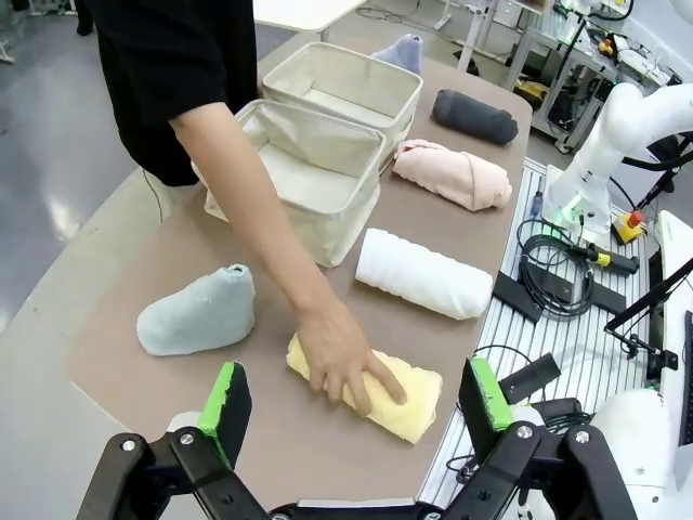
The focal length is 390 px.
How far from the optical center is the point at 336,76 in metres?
0.85

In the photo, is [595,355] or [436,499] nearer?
[436,499]

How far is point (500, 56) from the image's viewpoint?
3117 millimetres

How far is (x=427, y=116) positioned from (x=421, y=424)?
2.327 ft

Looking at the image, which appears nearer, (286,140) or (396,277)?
(396,277)

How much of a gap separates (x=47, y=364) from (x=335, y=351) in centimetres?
154.7

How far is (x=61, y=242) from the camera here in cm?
161.5

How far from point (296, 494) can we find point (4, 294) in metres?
1.91

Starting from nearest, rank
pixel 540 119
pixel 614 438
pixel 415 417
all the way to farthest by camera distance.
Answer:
1. pixel 614 438
2. pixel 415 417
3. pixel 540 119

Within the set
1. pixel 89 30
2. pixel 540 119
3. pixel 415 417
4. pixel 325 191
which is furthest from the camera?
pixel 89 30

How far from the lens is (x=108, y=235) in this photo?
165.5cm

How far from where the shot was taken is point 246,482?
479mm

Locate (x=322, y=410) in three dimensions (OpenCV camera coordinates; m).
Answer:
(-0.032, 0.211, 0.544)

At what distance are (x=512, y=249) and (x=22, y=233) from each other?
2284 millimetres

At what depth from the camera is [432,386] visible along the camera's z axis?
0.53m

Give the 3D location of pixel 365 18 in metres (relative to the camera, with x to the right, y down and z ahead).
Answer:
(0.206, -2.403, 3.314)

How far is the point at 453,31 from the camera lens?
3381mm

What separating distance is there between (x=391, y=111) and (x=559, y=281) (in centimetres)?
57.2

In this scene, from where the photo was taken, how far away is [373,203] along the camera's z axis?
2.403 feet

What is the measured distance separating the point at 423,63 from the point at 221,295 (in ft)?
3.04

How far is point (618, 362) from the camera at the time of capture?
0.77 meters

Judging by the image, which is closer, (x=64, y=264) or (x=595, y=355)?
(x=595, y=355)

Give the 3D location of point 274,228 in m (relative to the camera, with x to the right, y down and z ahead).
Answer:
(-0.086, -0.045, 0.479)
